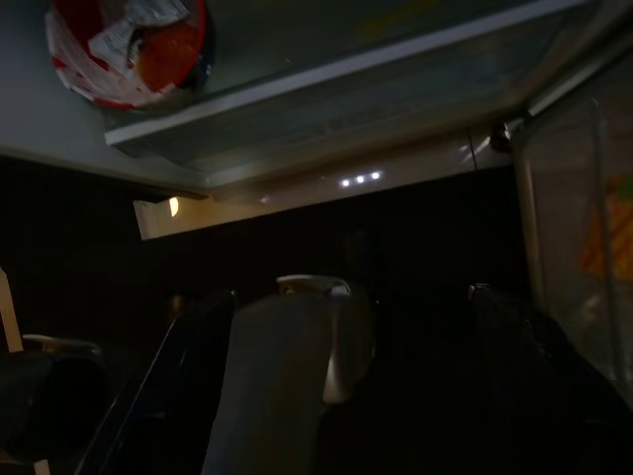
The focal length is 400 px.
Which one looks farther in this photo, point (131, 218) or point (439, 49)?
point (131, 218)

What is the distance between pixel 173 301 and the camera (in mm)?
720

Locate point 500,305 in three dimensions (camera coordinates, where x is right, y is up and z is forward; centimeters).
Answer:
(4.2, -1.7, 9.3)

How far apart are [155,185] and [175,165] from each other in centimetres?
4.0

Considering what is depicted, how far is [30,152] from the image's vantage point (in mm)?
299

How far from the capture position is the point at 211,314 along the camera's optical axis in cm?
9.0

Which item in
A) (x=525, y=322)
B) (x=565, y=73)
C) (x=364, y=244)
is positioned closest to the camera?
(x=525, y=322)

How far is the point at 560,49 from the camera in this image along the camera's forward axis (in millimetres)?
398

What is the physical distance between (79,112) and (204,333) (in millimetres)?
355

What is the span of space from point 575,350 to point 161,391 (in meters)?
0.076

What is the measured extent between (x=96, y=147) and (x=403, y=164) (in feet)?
1.497

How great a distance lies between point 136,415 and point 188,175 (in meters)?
0.538

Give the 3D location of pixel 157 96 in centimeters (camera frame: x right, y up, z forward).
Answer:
(-12.0, 10.1, 29.7)

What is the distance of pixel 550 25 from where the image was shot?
339mm

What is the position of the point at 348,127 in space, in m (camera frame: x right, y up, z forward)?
(0.040, 0.139, 0.531)

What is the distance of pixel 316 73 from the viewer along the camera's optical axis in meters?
0.344

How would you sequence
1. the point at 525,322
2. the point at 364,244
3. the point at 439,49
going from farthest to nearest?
the point at 364,244, the point at 439,49, the point at 525,322

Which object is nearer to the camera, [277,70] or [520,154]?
[277,70]

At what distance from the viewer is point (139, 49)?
33.5 centimetres

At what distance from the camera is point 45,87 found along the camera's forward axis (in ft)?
1.065

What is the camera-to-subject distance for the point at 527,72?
46.7 centimetres

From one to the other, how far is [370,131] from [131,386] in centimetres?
53.8

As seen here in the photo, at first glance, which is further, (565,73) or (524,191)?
(524,191)
